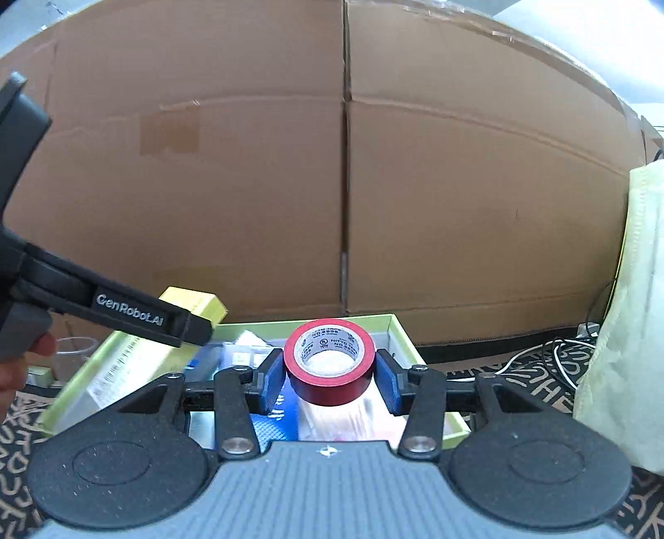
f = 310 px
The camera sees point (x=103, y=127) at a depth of 9.1 in.
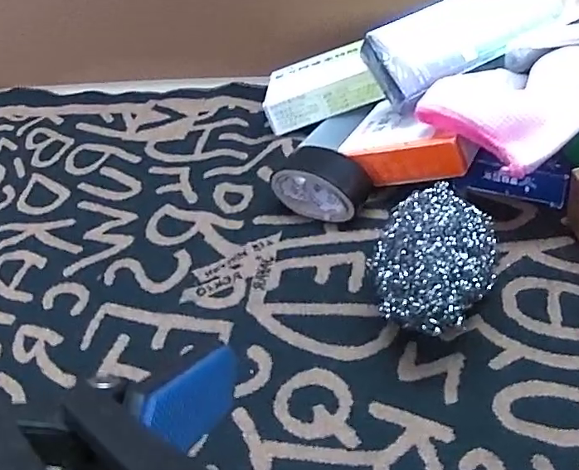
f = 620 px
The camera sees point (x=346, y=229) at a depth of 11.2 in.
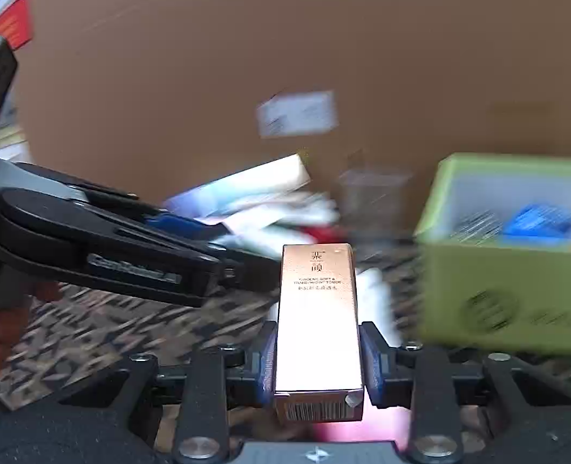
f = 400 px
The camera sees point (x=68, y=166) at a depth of 24.6 in.
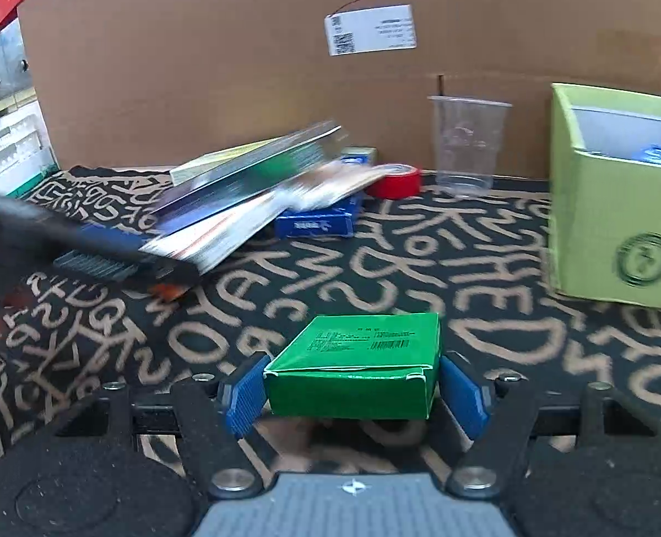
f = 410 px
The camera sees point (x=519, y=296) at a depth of 8.4 in.
